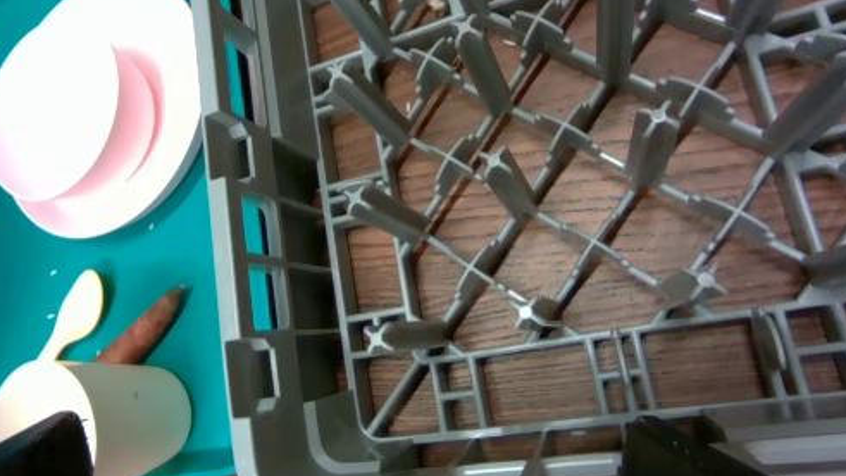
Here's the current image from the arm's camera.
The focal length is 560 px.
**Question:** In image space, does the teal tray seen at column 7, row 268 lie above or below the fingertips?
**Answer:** In the camera image, the teal tray seen at column 7, row 268 is above the fingertips.

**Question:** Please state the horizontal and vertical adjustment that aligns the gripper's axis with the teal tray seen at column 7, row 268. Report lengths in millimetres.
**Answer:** You'd move 266 mm to the left and 125 mm down.

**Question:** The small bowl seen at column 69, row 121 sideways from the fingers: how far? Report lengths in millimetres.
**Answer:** From here, 174 mm to the left.

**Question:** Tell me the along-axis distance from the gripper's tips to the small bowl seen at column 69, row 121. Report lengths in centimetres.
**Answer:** About 26.3 cm along the axis.

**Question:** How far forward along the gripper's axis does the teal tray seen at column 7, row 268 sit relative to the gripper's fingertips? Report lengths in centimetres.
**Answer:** 30.2 cm along the approach axis.

